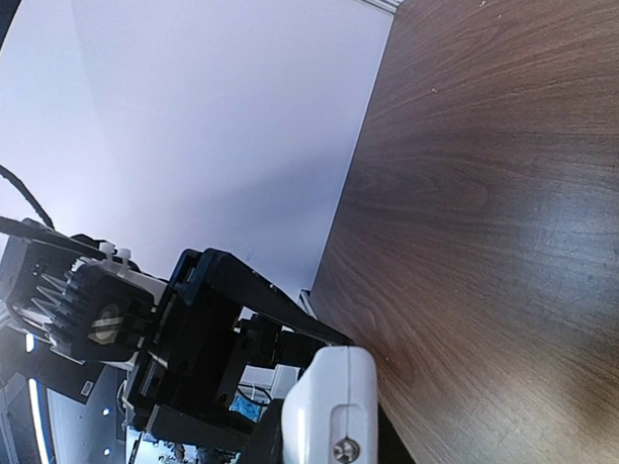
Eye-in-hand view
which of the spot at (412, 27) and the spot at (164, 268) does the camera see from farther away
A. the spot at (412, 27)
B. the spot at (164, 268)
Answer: B
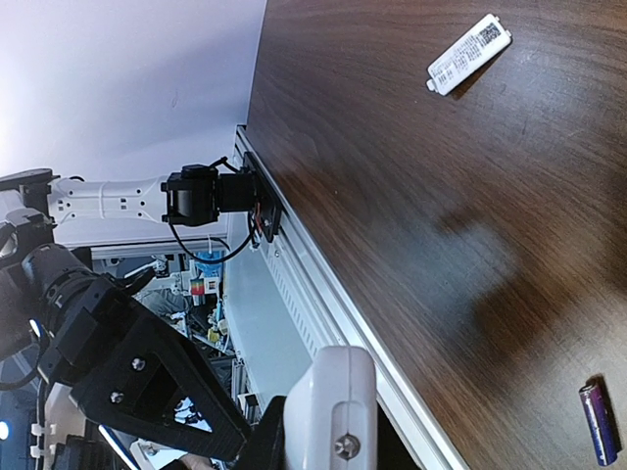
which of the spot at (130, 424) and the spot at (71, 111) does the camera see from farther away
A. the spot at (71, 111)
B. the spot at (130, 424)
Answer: A
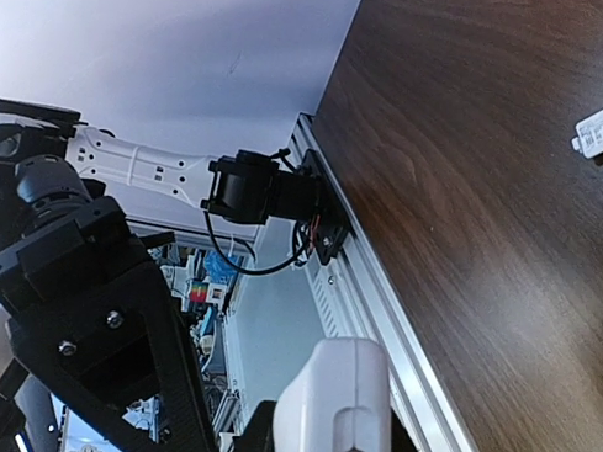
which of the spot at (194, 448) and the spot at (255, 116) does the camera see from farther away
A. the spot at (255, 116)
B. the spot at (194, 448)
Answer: A
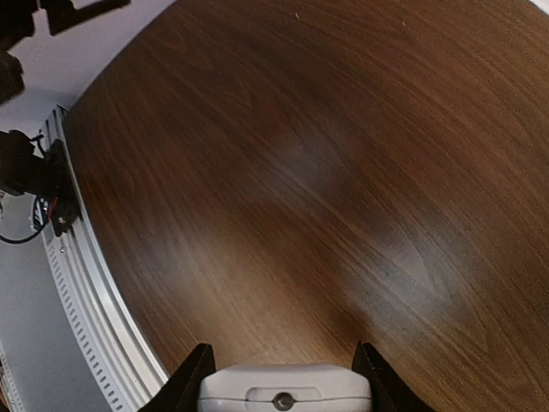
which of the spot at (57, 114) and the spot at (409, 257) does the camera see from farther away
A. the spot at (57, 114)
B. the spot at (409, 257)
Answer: A
